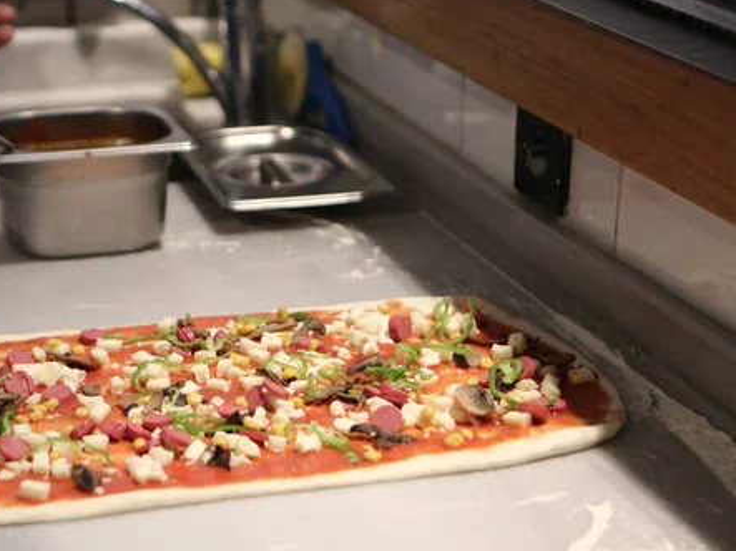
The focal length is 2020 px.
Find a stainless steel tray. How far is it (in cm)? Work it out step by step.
Pixel: (281, 168)
Edges: (183, 156), (389, 185)
Apparent span = √((389 - 183)² + (185 - 156)²) = 208 px
True span ≈ 18.0 cm
Depth = focal length × true span / apparent span = 2020 × 18.0 / 208 = 174.8 cm
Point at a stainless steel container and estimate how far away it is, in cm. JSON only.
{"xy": [83, 178], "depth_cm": 158.7}
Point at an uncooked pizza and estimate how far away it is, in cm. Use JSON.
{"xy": [213, 410], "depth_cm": 135.9}
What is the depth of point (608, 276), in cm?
145.8
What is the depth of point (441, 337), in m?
1.459
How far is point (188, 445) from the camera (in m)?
1.322
